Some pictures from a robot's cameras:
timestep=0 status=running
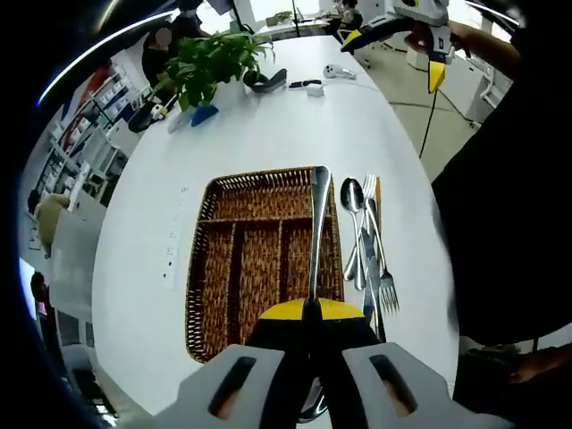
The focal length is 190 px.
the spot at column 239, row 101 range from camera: 56 centimetres
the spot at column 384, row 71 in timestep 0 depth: 185 centimetres
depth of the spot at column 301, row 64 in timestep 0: 68 centimetres
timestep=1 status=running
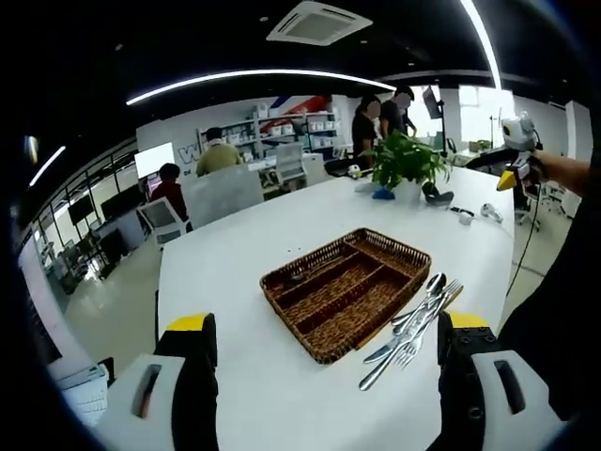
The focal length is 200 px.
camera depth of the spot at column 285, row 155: 273 centimetres
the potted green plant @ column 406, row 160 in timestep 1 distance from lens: 71 centimetres
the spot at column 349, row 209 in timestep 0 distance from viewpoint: 34 centimetres
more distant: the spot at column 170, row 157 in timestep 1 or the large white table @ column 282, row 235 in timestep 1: the spot at column 170, row 157 in timestep 1
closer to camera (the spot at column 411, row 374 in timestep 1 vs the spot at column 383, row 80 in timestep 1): the spot at column 411, row 374 in timestep 1
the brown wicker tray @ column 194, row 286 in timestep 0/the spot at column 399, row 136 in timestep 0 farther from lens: the spot at column 399, row 136 in timestep 0
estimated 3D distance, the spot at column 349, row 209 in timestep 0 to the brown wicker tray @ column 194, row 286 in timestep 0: 32 centimetres
